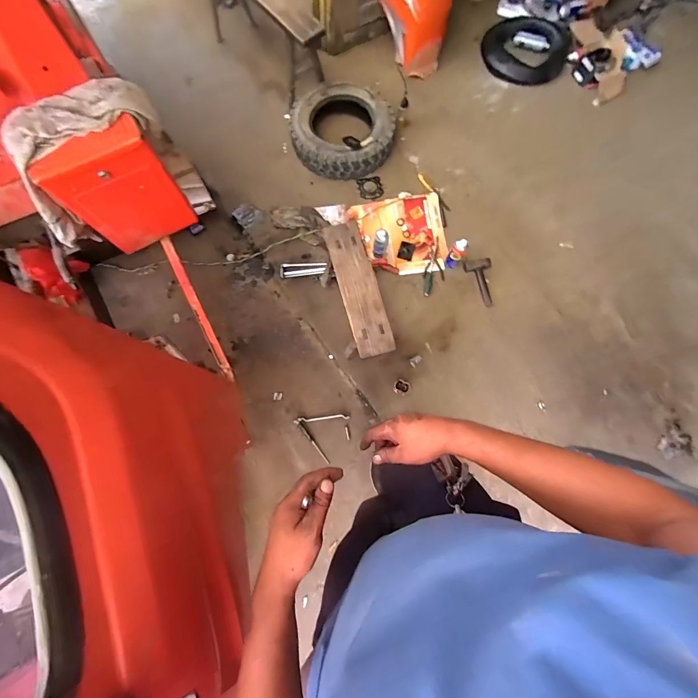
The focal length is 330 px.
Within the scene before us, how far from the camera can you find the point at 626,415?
55.91 inches

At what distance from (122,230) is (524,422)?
165.4cm

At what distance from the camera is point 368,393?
4.669 ft

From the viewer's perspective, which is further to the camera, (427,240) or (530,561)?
(427,240)

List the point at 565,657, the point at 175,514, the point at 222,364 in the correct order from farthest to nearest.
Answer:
the point at 222,364, the point at 175,514, the point at 565,657

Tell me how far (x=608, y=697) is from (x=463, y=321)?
144.9 cm

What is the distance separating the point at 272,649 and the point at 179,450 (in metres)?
0.262

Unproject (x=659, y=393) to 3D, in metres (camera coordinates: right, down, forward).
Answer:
(1.454, 0.207, 1.556)

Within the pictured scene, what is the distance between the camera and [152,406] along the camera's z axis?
1.428 feet

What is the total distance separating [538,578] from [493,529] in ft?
0.361

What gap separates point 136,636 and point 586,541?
0.411 metres

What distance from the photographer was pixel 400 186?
1.704 m

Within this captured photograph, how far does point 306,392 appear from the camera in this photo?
1.448 m

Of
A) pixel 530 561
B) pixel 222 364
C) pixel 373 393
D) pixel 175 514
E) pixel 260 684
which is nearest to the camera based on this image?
pixel 530 561

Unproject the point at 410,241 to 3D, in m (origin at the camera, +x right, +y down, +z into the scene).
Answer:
(0.303, -0.526, 1.623)

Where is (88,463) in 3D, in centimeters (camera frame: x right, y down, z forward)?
(-26.2, 11.5, 33.3)

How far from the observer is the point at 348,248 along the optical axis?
1.260m

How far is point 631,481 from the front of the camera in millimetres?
368

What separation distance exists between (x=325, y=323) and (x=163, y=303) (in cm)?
79.1

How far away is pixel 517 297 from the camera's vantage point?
150.9 cm

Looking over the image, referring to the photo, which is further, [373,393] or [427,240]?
[427,240]

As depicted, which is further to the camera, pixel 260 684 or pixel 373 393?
pixel 373 393

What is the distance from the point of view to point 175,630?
1.153 feet
